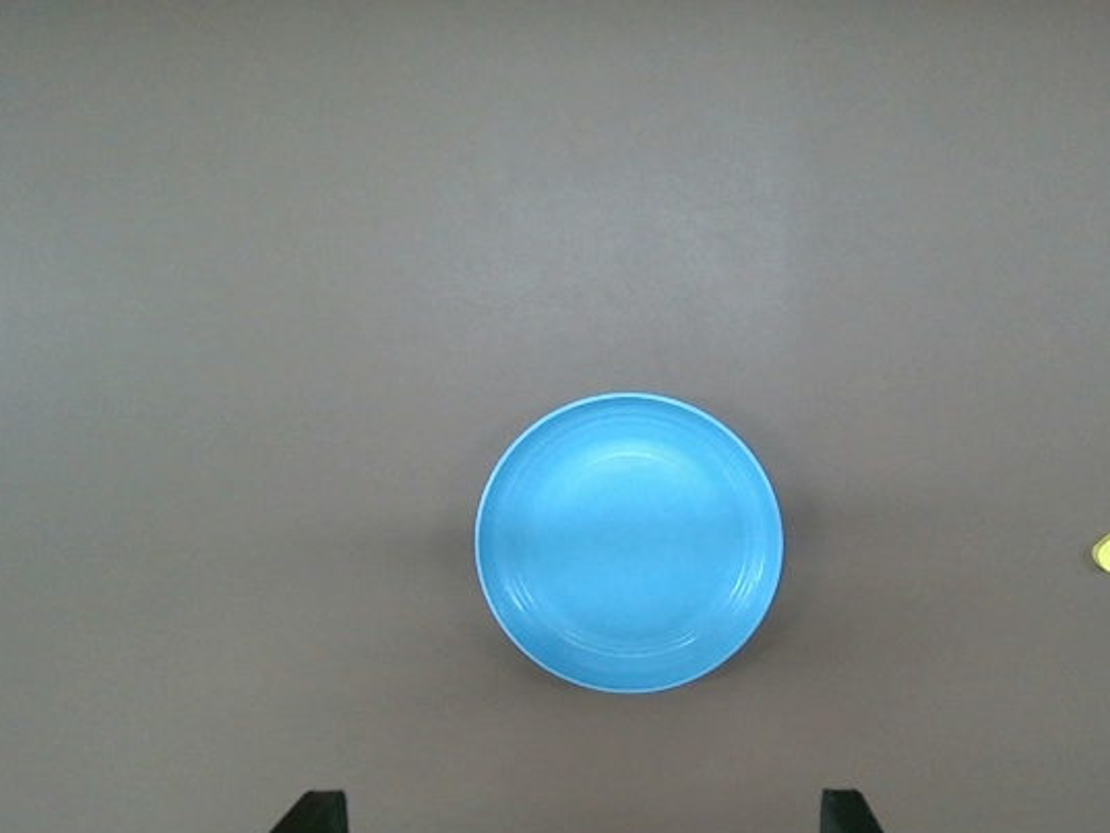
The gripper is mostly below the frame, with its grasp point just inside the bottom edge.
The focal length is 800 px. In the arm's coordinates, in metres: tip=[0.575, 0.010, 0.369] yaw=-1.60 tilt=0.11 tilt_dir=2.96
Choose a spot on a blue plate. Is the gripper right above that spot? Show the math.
Blue plate: at (627, 528)
Where the gripper would land: (630, 489)
Gap right in the image: about -0.003 m
Gap up in the image: about -0.025 m
Image right, in the arm's axes = (cos(yaw), sin(yaw)) = (cos(-1.60), sin(-1.60)) = (-0.029, -1.000)
Image up, in the arm's axes = (-sin(yaw), cos(yaw)) = (1.000, -0.029)
Move = gap right * image right + gap up * image up = -0.003 * (-0.029, -1.000) + (-0.025) * (1.000, -0.029) = (-0.025, 0.004) m
Target = tip + move = (0.575, 0.010) + (-0.025, 0.004) = (0.550, 0.014) m
Length of the move = sqrt((-0.025)^2 + 0.004^2) = 0.025 m
Lined up (within 0.02 m)? 0.025 >= 0.02, so no
